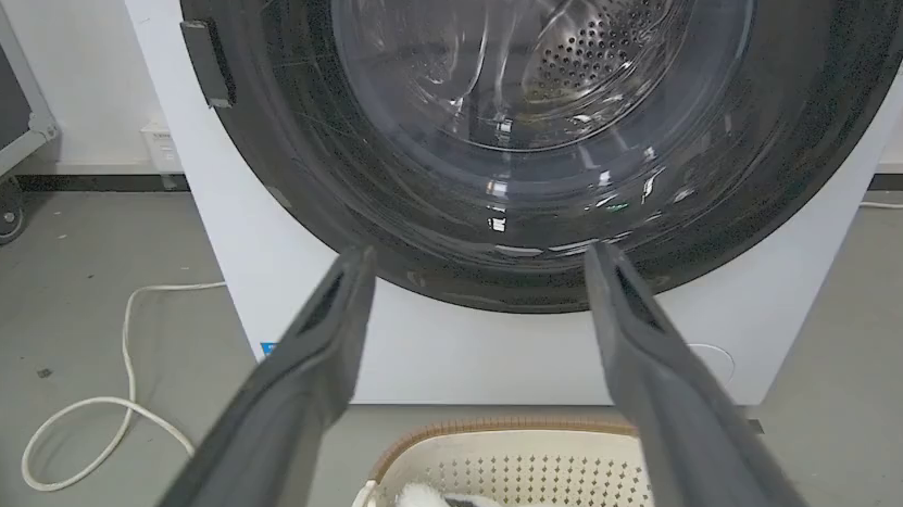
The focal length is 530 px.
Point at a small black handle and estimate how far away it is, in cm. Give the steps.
Pixel: (208, 62)
Opposite edges: (194, 20), (224, 106)
Size in the image = √((224 − 194)² + (106 − 20)²) = 91 px
Real size ≈ 6.0 cm
Distance from the camera = focal length × real size ÷ size in the image = 530 × 6.0 ÷ 91 = 34.9 cm
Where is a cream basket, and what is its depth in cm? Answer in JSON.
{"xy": [510, 451], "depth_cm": 51.1}
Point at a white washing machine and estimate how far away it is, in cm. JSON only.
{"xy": [477, 353], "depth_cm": 59.3}
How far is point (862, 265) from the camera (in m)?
0.910
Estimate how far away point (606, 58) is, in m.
0.440
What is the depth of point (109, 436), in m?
0.659
